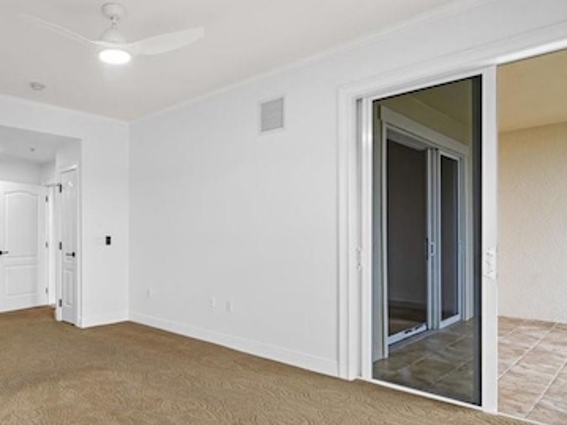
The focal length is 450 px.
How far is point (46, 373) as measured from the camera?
3744 millimetres

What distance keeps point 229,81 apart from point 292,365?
3.08 m

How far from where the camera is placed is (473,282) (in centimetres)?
359

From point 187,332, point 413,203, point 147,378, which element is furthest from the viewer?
point 187,332

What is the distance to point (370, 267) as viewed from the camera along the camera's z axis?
4110 millimetres

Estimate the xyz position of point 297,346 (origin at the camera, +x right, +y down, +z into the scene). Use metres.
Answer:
(0.12, 1.32, 4.40)

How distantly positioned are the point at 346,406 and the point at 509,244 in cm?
501

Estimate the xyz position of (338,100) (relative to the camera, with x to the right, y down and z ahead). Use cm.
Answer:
(46, -99, 425)

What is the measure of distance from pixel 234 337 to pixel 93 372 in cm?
162

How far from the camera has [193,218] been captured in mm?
5489

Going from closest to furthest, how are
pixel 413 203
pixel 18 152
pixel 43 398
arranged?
pixel 43 398
pixel 413 203
pixel 18 152

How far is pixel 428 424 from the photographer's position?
313 cm

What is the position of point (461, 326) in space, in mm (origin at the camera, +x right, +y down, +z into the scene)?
(1642, 1092, 4523)

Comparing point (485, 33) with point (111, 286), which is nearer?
point (485, 33)

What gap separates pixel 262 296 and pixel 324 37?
2.52 meters

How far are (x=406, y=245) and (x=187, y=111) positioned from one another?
3.09 m

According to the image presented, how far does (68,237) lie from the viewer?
6.11 metres

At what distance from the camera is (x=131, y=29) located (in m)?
3.60

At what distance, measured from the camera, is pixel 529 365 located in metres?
4.74

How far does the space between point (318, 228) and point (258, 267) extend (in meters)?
0.86

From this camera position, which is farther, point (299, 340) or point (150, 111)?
point (150, 111)

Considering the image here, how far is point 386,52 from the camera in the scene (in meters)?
4.01

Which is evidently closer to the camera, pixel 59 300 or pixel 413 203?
pixel 413 203
